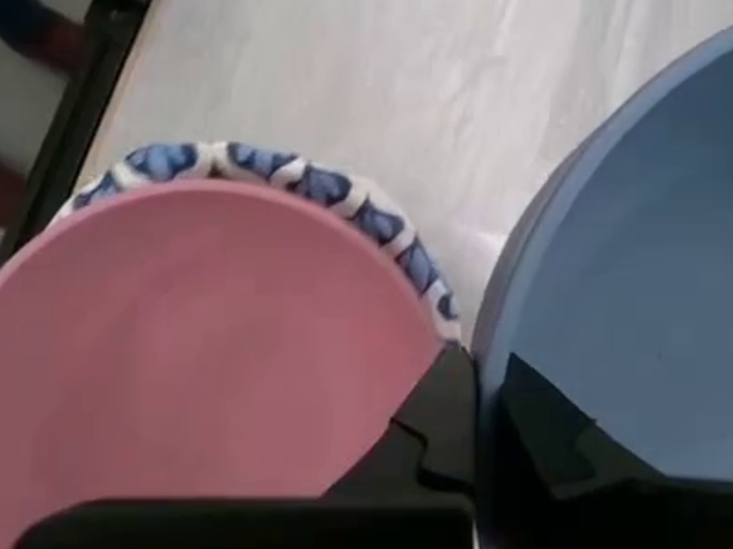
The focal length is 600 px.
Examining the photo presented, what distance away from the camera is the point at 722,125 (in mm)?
117

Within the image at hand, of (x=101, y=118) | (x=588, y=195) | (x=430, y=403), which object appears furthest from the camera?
(x=101, y=118)

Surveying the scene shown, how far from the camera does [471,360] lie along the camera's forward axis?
0.10 metres

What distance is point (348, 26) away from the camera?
318 millimetres

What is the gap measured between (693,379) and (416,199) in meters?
0.19

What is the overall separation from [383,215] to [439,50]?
122mm

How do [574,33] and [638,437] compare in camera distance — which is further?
[574,33]

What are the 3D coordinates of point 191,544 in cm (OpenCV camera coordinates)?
(-1.0, 1.6, 3.6)

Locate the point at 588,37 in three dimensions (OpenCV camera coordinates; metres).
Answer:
(0.122, -0.130, 0.320)

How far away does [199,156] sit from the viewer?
0.25 meters

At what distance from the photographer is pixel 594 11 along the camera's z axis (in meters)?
0.32

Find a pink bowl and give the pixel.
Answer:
(164, 364)

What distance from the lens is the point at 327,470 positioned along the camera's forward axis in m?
0.26

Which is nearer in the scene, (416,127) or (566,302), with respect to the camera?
(566,302)

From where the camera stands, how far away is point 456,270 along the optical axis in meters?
0.31

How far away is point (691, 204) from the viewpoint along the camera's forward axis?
0.13 metres

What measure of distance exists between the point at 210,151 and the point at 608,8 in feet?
0.76

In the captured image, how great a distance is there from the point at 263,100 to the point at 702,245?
23.9 centimetres
